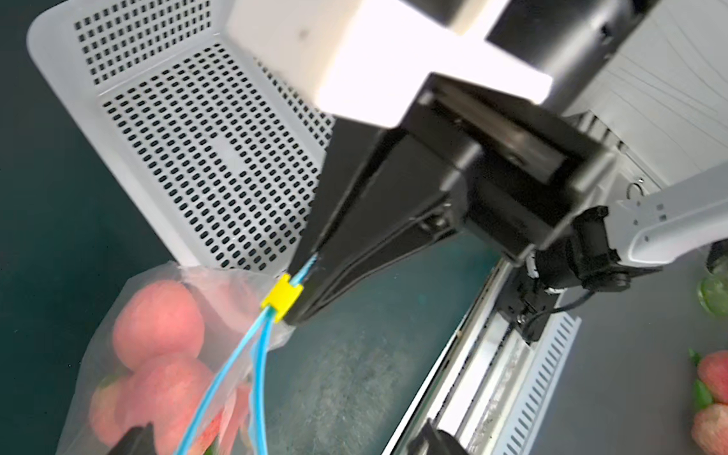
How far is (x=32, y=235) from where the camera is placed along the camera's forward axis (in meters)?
0.378

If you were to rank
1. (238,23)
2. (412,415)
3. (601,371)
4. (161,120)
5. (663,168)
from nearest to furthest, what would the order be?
1. (238,23)
2. (161,120)
3. (412,415)
4. (601,371)
5. (663,168)

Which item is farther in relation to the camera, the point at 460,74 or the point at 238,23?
the point at 460,74

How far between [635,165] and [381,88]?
0.863 m

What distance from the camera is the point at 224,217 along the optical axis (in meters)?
0.470

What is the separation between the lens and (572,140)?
142 mm

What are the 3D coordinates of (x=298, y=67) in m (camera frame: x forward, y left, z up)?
(0.076, 0.012, 0.027)

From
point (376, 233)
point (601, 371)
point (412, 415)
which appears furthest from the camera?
point (601, 371)

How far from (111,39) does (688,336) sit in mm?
883

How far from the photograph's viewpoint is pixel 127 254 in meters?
0.414

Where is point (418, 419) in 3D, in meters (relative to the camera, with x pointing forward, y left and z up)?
(0.512, -0.057, -0.204)

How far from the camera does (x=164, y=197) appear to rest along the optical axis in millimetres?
440

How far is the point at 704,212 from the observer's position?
1.477 feet

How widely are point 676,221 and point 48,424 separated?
62.0cm

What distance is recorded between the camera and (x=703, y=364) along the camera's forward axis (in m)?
0.730

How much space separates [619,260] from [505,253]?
41.3 centimetres

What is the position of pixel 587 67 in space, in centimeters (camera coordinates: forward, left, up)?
(15.7, -7.3, 5.1)

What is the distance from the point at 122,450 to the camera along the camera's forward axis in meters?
0.080

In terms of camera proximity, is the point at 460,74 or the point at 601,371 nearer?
the point at 460,74

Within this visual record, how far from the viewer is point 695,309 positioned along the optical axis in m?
0.775

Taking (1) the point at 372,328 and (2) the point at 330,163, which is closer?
(2) the point at 330,163

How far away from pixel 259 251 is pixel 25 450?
0.275 meters

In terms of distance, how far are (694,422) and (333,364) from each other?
0.540 meters
